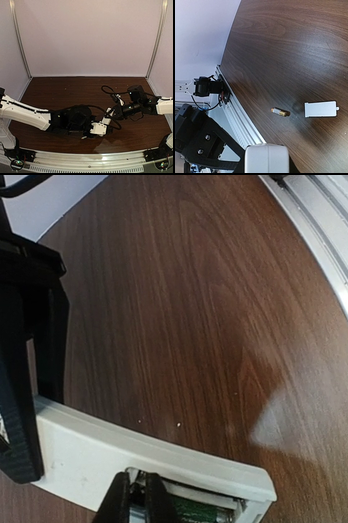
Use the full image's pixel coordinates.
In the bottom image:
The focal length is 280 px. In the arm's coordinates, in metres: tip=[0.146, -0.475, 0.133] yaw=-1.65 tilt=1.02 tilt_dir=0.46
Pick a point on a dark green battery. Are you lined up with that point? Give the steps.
Dark green battery: at (207, 516)
Going straight down, the gripper lands at: (144, 483)
Gap right in the image ~ 0.018 m
Gap up in the image ~ -0.015 m
Image right, in the arm's axes = (cos(yaw), sin(yaw)) = (cos(-1.65), sin(-1.65)) = (-0.079, -0.997)
Image up, in the arm's axes = (-sin(yaw), cos(yaw)) = (0.997, -0.079)
Move = gap right * image right + gap up * image up = 0.018 * (-0.079, -0.997) + (-0.015) * (0.997, -0.079) = (-0.016, -0.017) m
New position = tip + move = (0.146, -0.475) + (-0.016, -0.017) = (0.130, -0.492) m
Length of the move = sqrt((-0.016)**2 + (-0.017)**2) = 0.023 m
Lined up (within 0.02 m)? 0.023 >= 0.02, so no
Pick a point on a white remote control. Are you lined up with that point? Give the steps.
White remote control: at (111, 452)
Going straight down, the gripper lands at: (144, 483)
Gap right in the image ~ -0.007 m
Gap up in the image ~ 0.012 m
Image right, in the arm's axes = (cos(yaw), sin(yaw)) = (cos(-1.65), sin(-1.65)) = (-0.079, -0.997)
Image up, in the arm's axes = (-sin(yaw), cos(yaw)) = (0.997, -0.079)
Move = gap right * image right + gap up * image up = -0.007 * (-0.079, -0.997) + 0.012 * (0.997, -0.079) = (0.013, 0.006) m
New position = tip + move = (0.146, -0.475) + (0.013, 0.006) = (0.159, -0.469) m
Length of the move = sqrt(0.013**2 + 0.006**2) = 0.014 m
Lined up (within 0.02 m)? 0.014 < 0.02, so yes
